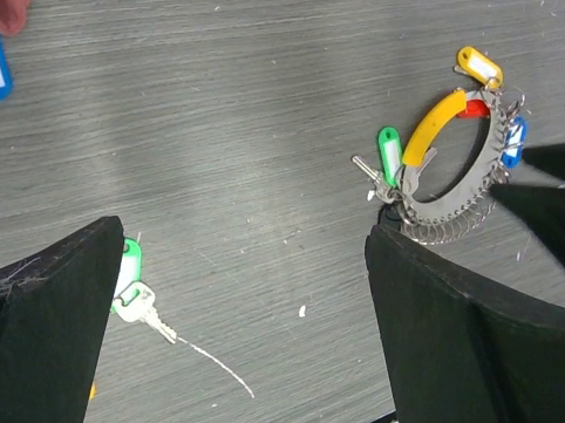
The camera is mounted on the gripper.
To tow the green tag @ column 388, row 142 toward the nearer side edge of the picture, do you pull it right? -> yes
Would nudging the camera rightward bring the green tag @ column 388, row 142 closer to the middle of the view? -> yes
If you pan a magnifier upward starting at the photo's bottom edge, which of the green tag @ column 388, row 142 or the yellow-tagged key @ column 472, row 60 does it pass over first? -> the green tag
